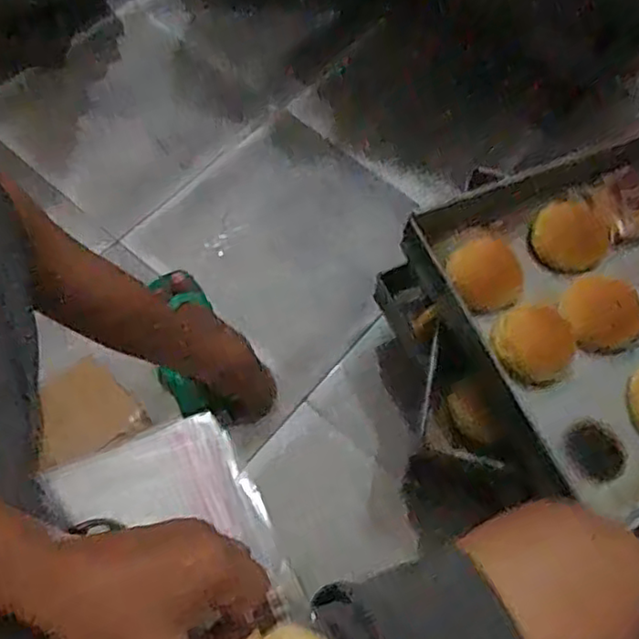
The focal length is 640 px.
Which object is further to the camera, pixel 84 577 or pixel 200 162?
pixel 200 162

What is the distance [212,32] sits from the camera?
1.183 m

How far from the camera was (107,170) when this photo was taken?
1181mm

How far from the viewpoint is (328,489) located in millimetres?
913

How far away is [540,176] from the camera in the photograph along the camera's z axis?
86.0 cm

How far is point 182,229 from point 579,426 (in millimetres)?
704

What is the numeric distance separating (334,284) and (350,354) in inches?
6.51

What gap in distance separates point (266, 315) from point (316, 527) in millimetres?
370

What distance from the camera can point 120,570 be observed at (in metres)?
0.331

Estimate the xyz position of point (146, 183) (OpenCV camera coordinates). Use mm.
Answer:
(-316, -248, 1168)

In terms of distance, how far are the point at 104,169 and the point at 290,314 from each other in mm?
448

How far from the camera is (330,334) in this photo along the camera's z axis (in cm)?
104.7

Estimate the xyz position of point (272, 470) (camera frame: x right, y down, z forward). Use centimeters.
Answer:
(-6.8, 21.8, 92.5)

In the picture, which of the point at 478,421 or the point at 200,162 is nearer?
the point at 478,421

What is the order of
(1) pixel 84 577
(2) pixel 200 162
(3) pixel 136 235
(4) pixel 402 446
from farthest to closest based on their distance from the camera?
(2) pixel 200 162 → (3) pixel 136 235 → (4) pixel 402 446 → (1) pixel 84 577

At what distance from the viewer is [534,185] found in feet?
2.806

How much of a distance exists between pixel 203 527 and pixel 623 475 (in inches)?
22.30

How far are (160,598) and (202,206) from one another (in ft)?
2.852

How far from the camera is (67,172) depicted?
1166mm

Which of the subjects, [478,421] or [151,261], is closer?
[478,421]

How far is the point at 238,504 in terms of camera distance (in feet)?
1.631

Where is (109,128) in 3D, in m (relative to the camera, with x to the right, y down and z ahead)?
(-0.387, -0.351, 1.173)

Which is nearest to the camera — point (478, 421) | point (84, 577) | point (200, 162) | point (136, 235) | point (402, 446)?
point (84, 577)
